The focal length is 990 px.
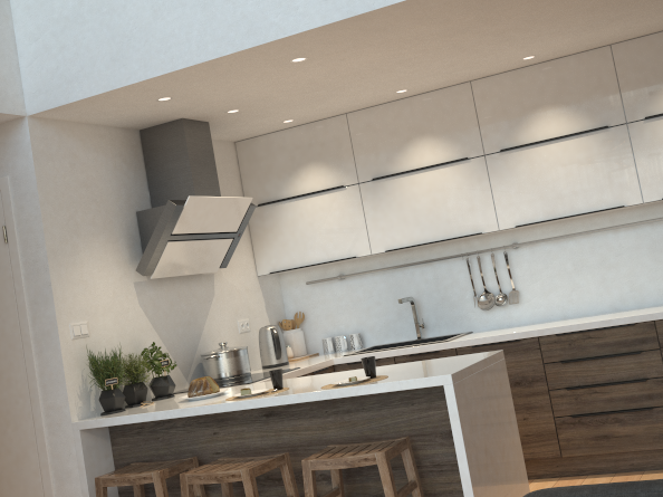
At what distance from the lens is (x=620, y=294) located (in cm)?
611

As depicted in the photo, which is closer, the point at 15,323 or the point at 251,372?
the point at 15,323

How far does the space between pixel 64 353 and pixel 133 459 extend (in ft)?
2.10

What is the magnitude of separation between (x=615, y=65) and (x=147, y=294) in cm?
301

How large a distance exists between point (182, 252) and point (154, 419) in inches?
50.8

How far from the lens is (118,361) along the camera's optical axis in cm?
508

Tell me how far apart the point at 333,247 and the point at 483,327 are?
1.11m

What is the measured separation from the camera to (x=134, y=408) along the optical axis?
5103mm

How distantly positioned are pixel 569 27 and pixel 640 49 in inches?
30.7

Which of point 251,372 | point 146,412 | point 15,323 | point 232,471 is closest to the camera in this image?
point 232,471

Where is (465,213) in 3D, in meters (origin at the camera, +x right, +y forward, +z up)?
(0.83, 6.17, 0.22)

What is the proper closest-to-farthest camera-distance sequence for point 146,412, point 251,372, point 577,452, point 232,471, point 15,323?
1. point 232,471
2. point 146,412
3. point 15,323
4. point 577,452
5. point 251,372

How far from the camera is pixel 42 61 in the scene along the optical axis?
491cm

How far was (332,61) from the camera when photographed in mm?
4962

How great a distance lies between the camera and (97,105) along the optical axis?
16.4ft

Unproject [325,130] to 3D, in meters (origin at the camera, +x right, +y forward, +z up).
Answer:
(-0.04, 6.55, 0.79)

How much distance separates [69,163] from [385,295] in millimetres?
2467

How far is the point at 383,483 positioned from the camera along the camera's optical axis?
401 centimetres

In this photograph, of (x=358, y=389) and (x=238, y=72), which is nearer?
(x=358, y=389)

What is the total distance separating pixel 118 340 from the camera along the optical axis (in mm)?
5333

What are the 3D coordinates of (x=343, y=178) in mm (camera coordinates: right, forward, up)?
(77, 6514, 465)

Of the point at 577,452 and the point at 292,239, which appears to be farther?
the point at 292,239

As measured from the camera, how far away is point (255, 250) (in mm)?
6808
